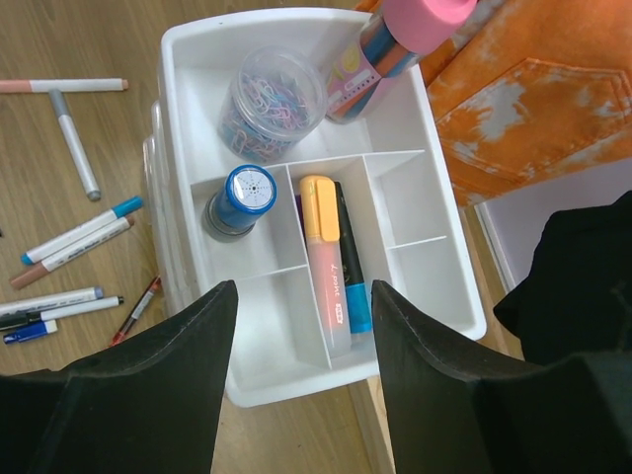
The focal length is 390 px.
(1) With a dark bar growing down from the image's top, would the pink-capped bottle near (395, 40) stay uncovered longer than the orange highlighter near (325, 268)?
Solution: no
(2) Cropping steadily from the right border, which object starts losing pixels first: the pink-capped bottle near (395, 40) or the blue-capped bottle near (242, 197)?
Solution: the pink-capped bottle
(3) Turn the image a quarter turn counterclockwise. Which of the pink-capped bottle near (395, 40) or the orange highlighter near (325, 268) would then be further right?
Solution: the orange highlighter
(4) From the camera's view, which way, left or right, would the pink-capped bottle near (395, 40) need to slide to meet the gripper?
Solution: left
